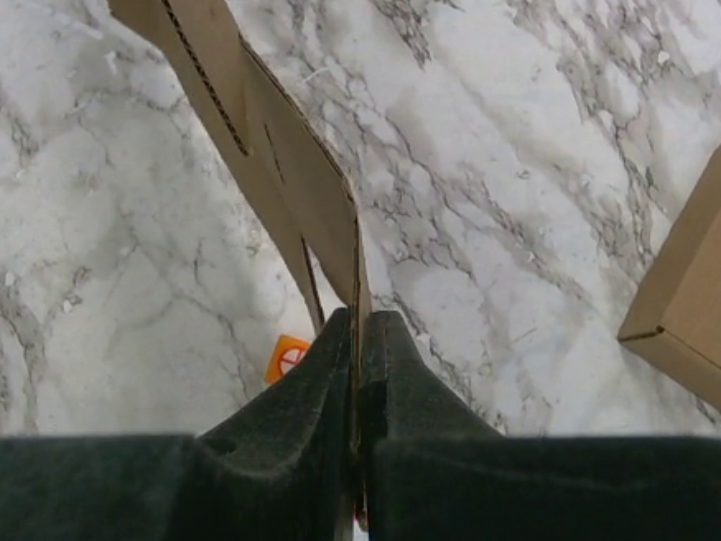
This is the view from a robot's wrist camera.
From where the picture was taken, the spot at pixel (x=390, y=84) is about 0.444 m away.
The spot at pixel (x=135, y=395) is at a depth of 0.392 m.
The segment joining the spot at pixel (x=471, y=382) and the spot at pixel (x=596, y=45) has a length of 0.266 m.
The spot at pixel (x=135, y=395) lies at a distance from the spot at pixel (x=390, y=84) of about 0.259 m.
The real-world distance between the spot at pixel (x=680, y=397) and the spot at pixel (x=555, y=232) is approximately 0.136 m.
